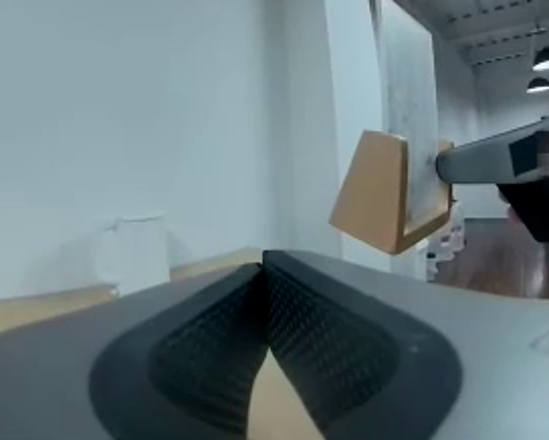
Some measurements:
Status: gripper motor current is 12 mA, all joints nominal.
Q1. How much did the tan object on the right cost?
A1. I can't tell its price from a photo.

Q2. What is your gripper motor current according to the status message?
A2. The status message gives my gripper motor current as 12 mA.

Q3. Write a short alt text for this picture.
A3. A robot gripper's view of a grey surface, with a tan angular object raised on the right in a white-walled room.

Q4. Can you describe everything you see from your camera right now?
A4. My dark, textured gripper fingers are in the foreground, over a grey surface with a pale wall behind it. On the right, a tan, angular open-sided object is up in the air next to a grey and black arm-like tool. Farther back there's a room with a dark wooden floor and hanging lamps.

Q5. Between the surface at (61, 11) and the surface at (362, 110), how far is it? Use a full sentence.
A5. Taking depth into account, the surface at (362, 110) and the surface at (61, 11) are 130.3 centimeters apart.

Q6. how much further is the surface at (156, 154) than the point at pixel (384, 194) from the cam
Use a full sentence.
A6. Along the optical axis, the surface at (156, 154) is offset behind the point at pixel (384, 194) by 77.0 centimeters.

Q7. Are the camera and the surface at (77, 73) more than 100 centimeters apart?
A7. No.

